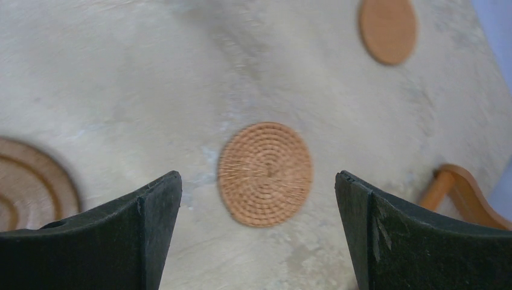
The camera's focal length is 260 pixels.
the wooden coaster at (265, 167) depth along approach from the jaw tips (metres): 0.060
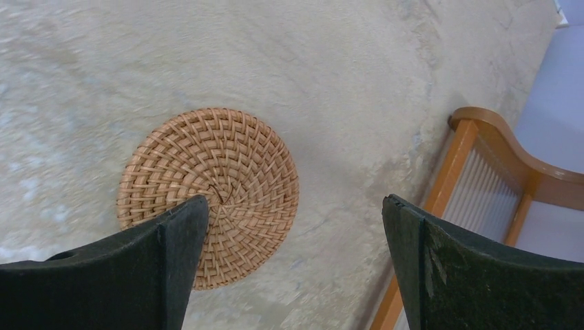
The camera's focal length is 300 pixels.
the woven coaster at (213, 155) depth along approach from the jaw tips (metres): 0.020
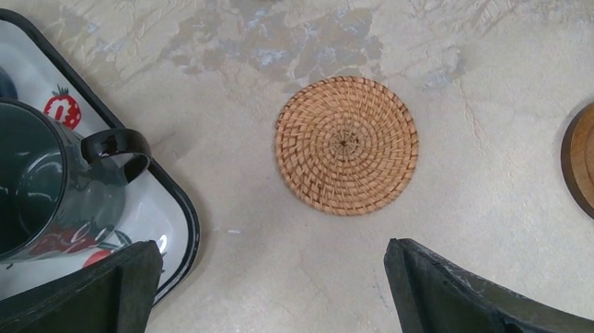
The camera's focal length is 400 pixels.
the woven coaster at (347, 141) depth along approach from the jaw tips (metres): 0.141
